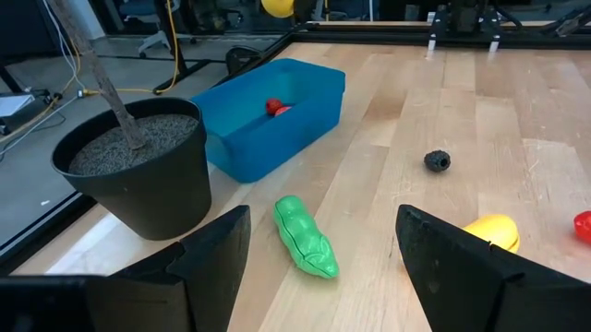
What three-part shift, in the hand's frame, reaches the lumpy green pea pod?
a) left by 4 mm / up by 77 mm / forward by 100 mm b) left by 4 mm / down by 77 mm / forward by 100 mm
Answer:
b)
can u tell if the dark round plant pot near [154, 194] is left or right of gripper
a) left b) right
Answer:
a)
What's the approach-axis offset to the dark round plant pot from the fingertips?
a) 118 mm b) 66 mm c) 209 mm d) 37 mm
Answer:
a)
